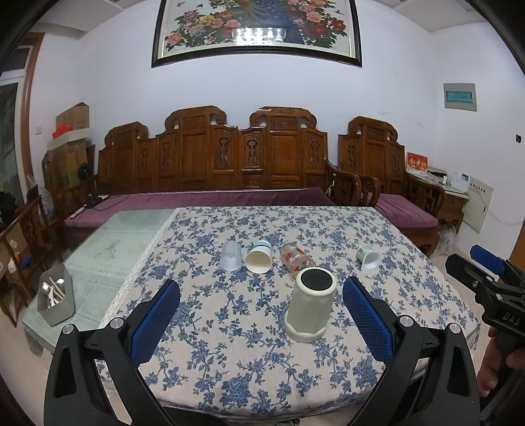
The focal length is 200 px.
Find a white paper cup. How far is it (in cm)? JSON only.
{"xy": [259, 257], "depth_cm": 51.2}
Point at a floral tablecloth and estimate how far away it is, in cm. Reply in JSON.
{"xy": [262, 376], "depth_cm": 27.1}
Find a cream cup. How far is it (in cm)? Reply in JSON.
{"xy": [311, 304], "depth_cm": 29.4}
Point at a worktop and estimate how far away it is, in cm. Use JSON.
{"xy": [328, 370], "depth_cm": 27.5}
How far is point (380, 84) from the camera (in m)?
1.263
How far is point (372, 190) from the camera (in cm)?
104.7
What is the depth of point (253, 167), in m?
1.515
